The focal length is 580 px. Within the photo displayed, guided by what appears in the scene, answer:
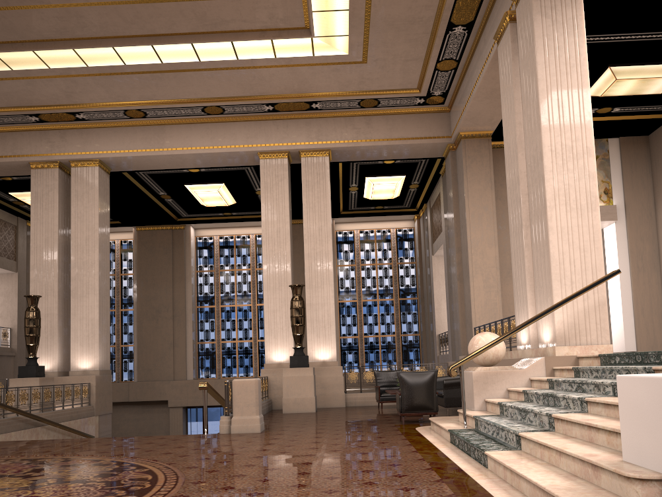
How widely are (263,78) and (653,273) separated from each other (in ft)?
33.7

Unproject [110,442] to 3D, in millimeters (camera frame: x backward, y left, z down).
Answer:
(-7896, 3086, 2703)

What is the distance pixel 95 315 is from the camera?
14.2 m

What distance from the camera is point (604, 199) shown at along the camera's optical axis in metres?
14.6

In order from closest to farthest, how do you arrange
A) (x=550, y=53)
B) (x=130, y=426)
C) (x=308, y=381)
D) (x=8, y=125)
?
1. (x=550, y=53)
2. (x=308, y=381)
3. (x=8, y=125)
4. (x=130, y=426)

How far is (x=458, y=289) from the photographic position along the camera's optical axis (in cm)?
1412

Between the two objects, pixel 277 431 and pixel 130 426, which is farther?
pixel 130 426

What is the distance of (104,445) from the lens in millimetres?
7615

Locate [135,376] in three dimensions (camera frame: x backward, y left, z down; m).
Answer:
(-20.55, 7.04, 4.58)

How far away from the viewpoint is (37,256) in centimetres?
1455

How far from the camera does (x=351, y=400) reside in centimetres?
1351

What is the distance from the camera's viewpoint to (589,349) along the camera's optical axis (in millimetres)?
7448

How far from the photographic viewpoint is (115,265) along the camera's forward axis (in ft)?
72.1

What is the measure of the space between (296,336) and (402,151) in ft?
18.6

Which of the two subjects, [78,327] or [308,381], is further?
[78,327]

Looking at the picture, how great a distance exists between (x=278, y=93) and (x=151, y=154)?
356cm

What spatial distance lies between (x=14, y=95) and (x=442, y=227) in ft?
37.1

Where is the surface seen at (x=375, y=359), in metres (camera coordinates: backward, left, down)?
(-21.05, -1.64, 4.05)

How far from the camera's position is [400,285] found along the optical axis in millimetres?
21585

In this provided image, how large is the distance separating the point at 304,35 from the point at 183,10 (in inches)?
89.0

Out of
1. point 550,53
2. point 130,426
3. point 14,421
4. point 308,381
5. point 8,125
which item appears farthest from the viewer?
point 130,426

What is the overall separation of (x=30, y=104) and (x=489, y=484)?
545 inches

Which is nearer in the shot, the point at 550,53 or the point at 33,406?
the point at 550,53
